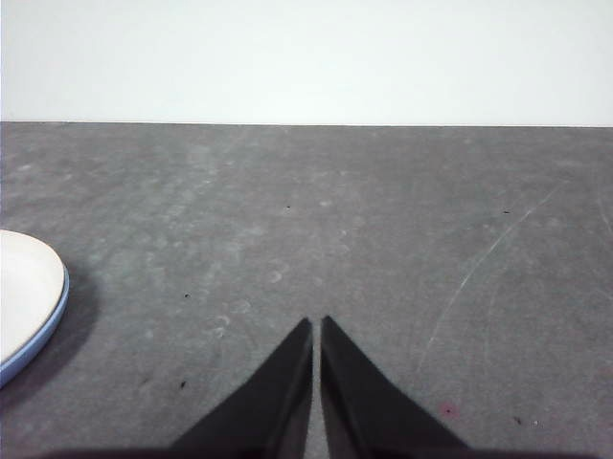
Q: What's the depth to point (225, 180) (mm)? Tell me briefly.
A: The z-distance from the camera to point (225, 180) is 534 millimeters.
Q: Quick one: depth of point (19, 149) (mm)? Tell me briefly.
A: Looking through the camera, point (19, 149) is about 638 millimeters away.
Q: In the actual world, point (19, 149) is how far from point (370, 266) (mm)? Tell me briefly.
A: The direct distance between point (19, 149) and point (370, 266) works out to 570 millimeters.
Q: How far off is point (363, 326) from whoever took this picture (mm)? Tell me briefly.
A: From where the picture was taken, point (363, 326) is about 309 millimeters away.
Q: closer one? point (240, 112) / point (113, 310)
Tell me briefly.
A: Between point (240, 112) and point (113, 310), the one closer to the camera is point (113, 310).
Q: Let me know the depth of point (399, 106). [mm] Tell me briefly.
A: The camera sees point (399, 106) at a depth of 688 millimeters.
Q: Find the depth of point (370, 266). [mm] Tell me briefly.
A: Point (370, 266) appears at a camera distance of 372 millimeters.
